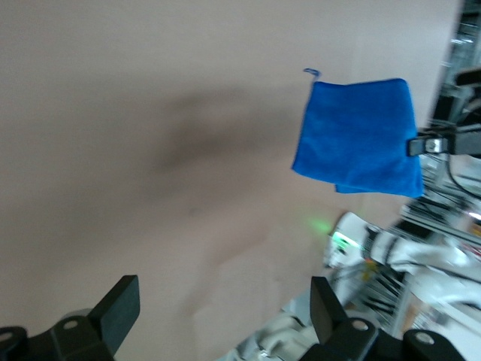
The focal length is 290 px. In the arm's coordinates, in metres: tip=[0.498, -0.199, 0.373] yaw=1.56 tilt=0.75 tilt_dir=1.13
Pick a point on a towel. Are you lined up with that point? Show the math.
Towel: at (360, 136)
Spot straight below the gripper: (71, 157)
Error right in the image ≈ 0.258 m
Error up in the image ≈ 0.039 m
Image right, in the arm's axes = (cos(yaw), sin(yaw)) = (cos(1.56), sin(1.56)) = (0.011, 1.000)
Image up, in the arm's axes = (-sin(yaw), cos(yaw)) = (-1.000, 0.011)
Move = error right × image right + error up × image up = 0.258 × (0.011, 1.000) + 0.039 × (-1.000, 0.011) = (-0.036, 0.258) m
Goal = tip + move = (0.498, -0.199) + (-0.036, 0.258) = (0.462, 0.059) m
Length of the move = √((-0.036)² + 0.258²) = 0.260 m
Lined up (within 0.02 m)? 0.260 ≥ 0.02, so no
